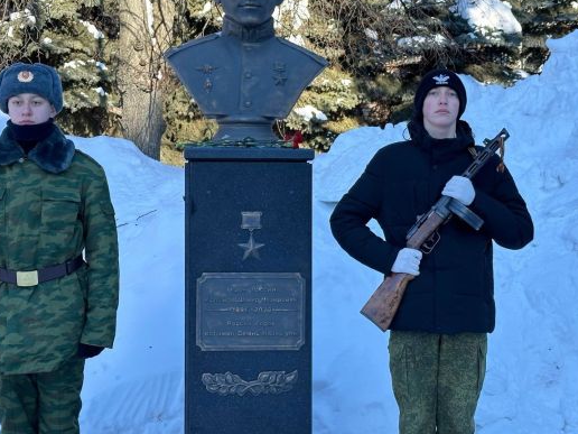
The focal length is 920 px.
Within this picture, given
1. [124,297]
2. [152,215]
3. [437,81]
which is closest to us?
[437,81]

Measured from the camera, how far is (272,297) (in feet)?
13.5

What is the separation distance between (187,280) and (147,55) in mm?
8364

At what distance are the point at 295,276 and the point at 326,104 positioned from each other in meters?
9.93

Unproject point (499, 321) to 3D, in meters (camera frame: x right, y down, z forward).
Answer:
(1.38, 0.69, 6.05)

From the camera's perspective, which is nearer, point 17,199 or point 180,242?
point 17,199

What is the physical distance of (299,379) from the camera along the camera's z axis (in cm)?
419

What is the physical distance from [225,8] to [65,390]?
1869 mm

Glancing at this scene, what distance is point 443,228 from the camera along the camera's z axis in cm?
371

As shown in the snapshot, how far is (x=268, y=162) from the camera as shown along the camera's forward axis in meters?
4.11

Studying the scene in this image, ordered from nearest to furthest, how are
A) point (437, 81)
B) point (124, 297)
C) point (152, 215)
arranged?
point (437, 81)
point (124, 297)
point (152, 215)

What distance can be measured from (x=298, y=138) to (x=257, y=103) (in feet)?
2.79

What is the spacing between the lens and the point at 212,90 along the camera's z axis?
14.2 feet

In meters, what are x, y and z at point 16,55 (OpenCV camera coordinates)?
(-3.94, -2.33, 13.38)

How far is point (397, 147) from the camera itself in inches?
151

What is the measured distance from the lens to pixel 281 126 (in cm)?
1384

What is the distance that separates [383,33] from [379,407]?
8.53 metres

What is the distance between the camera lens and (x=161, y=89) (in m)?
12.0

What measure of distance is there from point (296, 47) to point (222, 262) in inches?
43.4

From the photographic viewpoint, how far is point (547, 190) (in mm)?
7065

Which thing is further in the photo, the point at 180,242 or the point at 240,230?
the point at 180,242

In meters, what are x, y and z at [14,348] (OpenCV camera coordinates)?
(-1.11, 0.53, 3.77)

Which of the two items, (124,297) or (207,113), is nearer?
(207,113)
